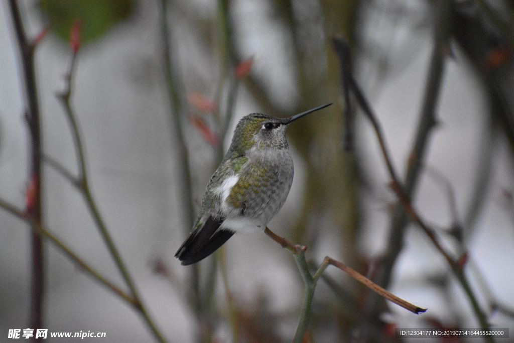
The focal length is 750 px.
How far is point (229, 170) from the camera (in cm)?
29.8
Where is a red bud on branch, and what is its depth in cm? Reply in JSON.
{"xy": [76, 36], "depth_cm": 32.7}
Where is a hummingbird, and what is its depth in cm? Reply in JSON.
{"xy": [244, 185], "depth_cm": 29.4}
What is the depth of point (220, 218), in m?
0.284
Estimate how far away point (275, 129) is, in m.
0.303
